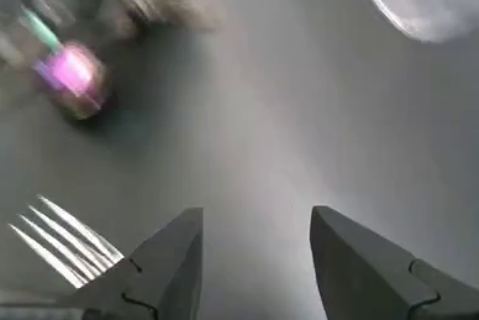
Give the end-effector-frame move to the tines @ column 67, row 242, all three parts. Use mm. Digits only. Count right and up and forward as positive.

(-97, -70, 98)

